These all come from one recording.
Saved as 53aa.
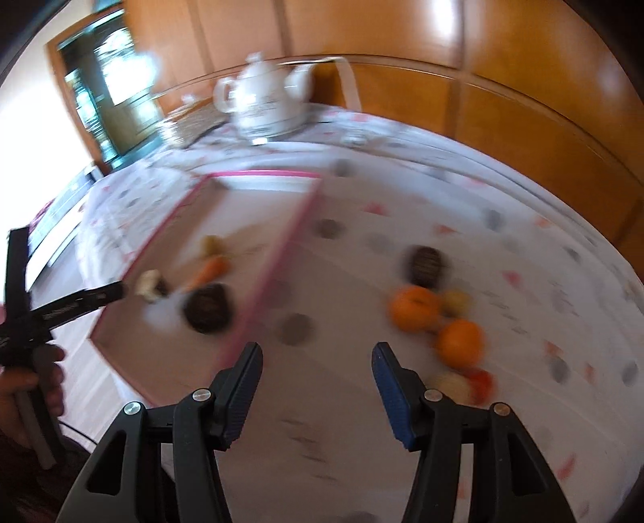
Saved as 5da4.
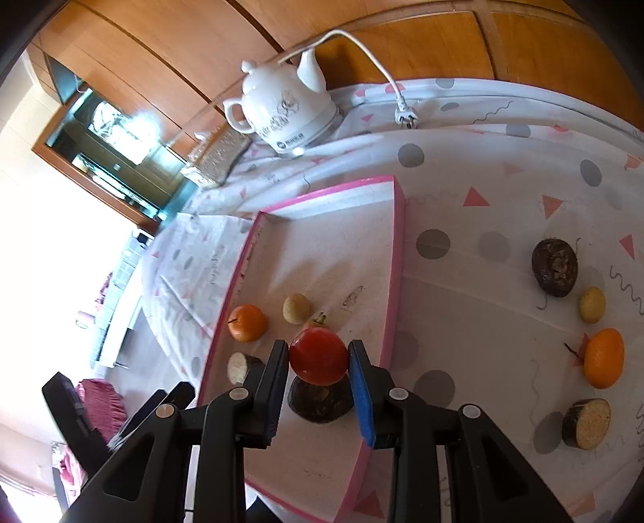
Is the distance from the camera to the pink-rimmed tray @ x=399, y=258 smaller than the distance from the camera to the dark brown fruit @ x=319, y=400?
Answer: no
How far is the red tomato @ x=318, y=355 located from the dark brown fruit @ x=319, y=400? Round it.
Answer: 3 inches
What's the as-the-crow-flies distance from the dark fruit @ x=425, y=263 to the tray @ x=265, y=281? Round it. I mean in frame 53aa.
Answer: 6 inches
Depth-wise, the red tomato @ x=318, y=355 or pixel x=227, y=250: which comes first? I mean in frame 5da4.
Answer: the red tomato @ x=318, y=355
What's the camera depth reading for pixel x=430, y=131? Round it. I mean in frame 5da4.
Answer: 8 inches
